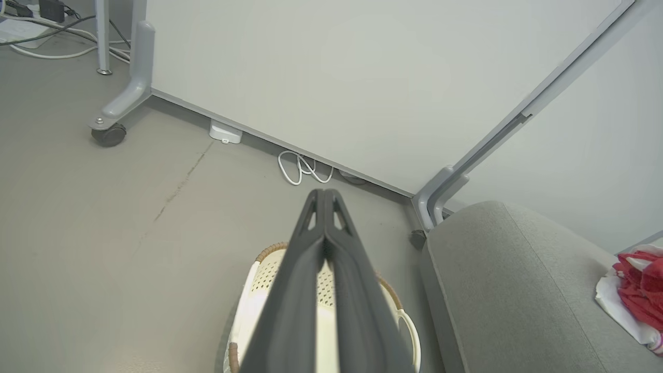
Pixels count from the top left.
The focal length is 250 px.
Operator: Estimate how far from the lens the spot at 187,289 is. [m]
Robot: 0.461 m
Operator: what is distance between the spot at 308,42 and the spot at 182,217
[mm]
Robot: 499 mm
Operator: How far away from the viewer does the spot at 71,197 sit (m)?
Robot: 0.466 m
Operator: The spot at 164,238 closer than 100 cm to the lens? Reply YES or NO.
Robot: YES
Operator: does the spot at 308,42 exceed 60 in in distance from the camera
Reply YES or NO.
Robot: NO
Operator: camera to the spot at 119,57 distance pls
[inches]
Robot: 31.6 in
